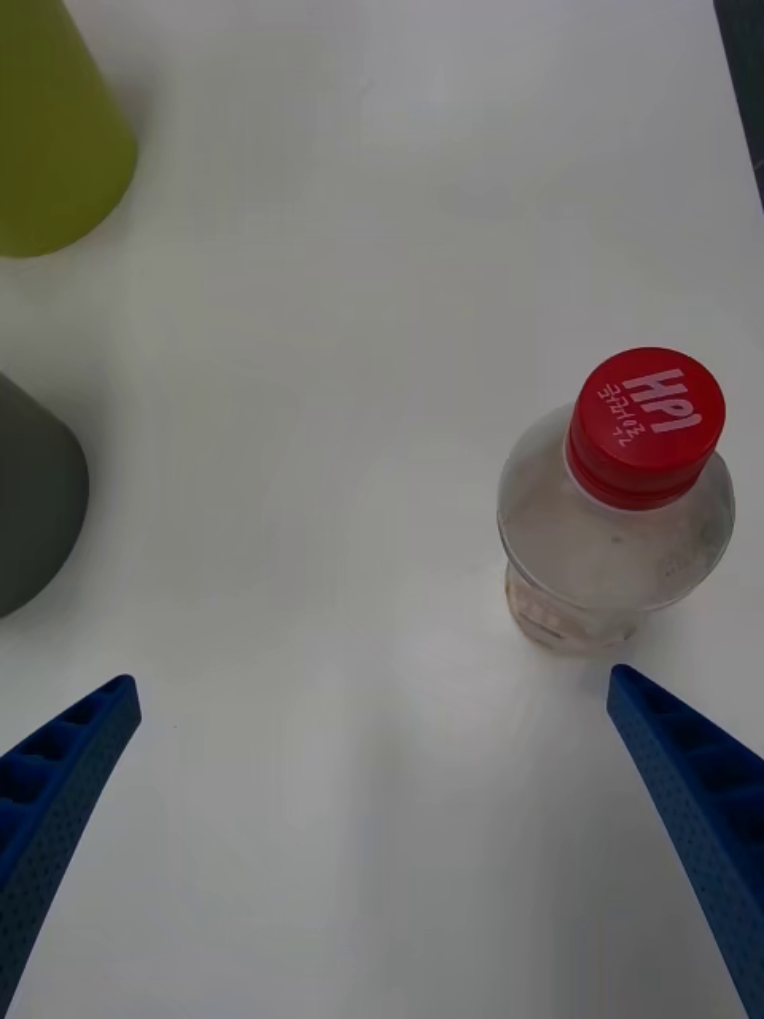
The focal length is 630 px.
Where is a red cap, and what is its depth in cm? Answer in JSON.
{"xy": [648, 425], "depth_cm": 12.8}
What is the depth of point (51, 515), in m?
0.38
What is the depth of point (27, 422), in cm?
37.0
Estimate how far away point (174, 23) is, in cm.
53.4
